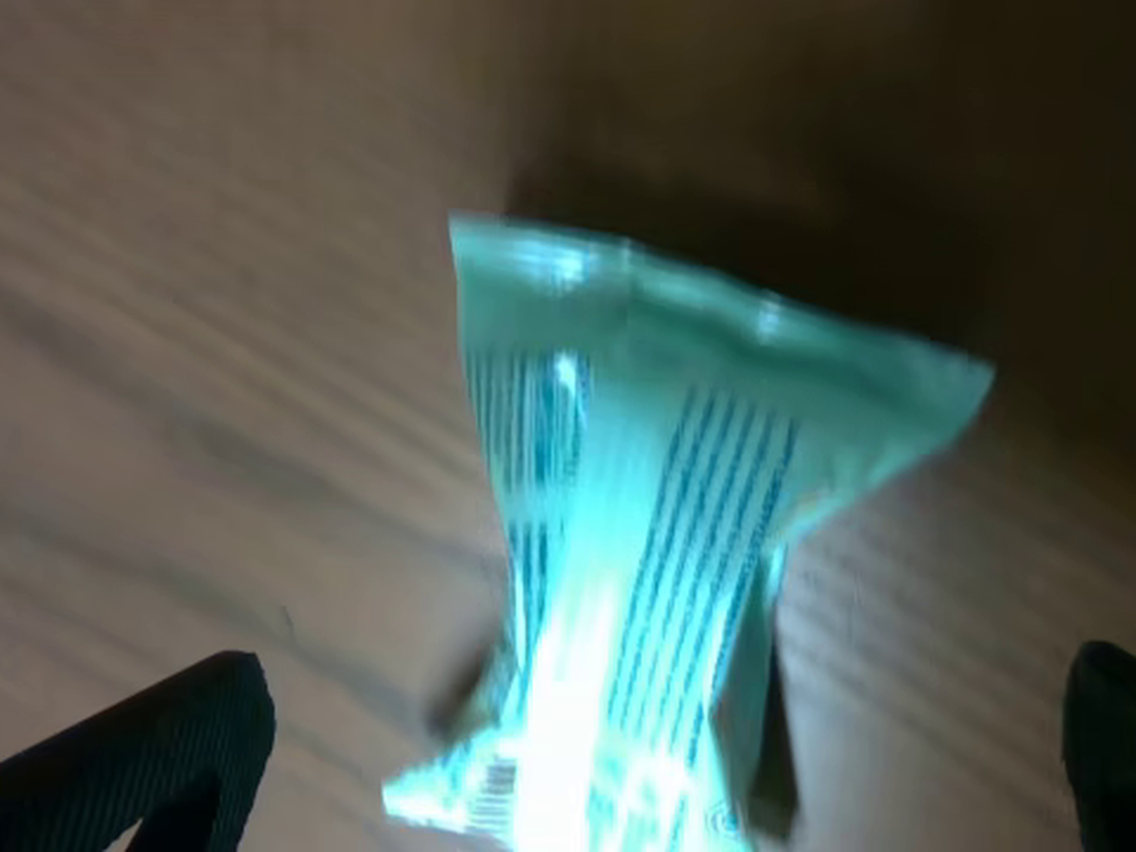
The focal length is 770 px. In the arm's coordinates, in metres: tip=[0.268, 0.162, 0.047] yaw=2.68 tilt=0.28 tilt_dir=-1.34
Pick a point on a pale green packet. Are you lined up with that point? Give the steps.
Pale green packet: at (699, 412)
Where the gripper would land: (655, 606)
Offset right in the image ≈ 0.005 m
Offset up in the image ≈ 0.030 m
Image right, in the arm's axes = (cos(yaw), sin(yaw)) = (cos(2.68), sin(2.68)) = (-0.895, 0.445)
Image up, in the arm's axes = (-sin(yaw), cos(yaw)) = (-0.445, -0.895)
Move = offset right · image right + offset up · image up = 0.005 · (-0.895, 0.445) + 0.030 · (-0.445, -0.895) = (-0.018, -0.025) m
Target = tip + move = (0.268, 0.162) + (-0.018, -0.025) = (0.250, 0.137) m
Distance to move = √((-0.018)² + (-0.025)²) = 0.031 m
Lined up (within 0.02 m)? 0.031 ≥ 0.02, so no
